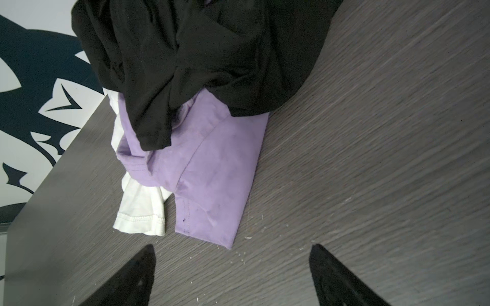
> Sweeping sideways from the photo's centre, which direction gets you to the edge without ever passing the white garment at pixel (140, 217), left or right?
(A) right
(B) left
(A) right
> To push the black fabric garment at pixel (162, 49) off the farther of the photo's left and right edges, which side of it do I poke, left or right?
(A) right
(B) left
(B) left
